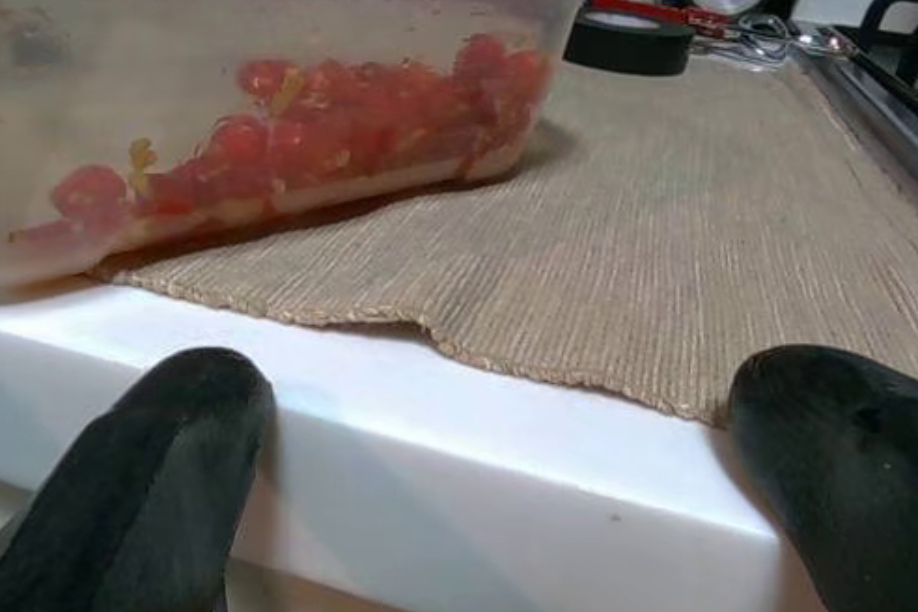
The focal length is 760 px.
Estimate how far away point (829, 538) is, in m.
0.081
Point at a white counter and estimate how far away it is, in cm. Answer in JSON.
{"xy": [461, 495], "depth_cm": 10.6}
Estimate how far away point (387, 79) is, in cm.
15.7
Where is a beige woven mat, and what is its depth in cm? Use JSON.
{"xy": [724, 256], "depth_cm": 16.7}
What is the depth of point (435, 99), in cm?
16.8
